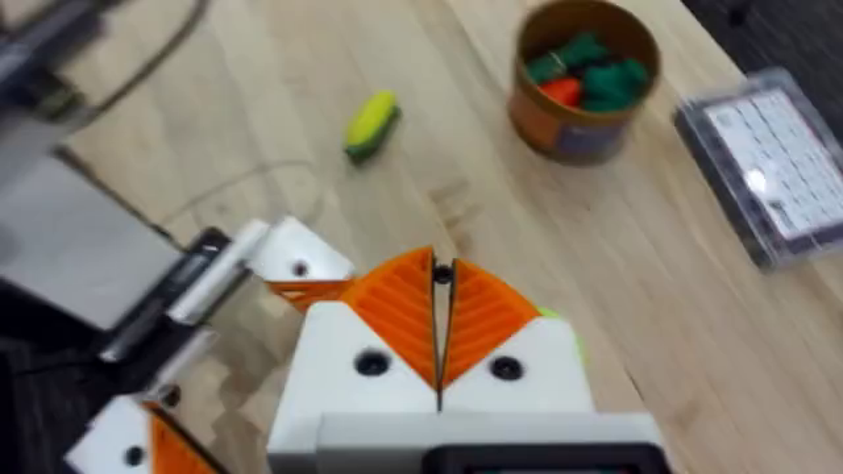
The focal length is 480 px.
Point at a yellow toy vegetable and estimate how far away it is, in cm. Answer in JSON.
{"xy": [370, 127], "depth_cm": 49.9}
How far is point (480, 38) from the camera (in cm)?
58.2
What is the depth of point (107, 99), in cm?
53.3
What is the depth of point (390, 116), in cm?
52.2
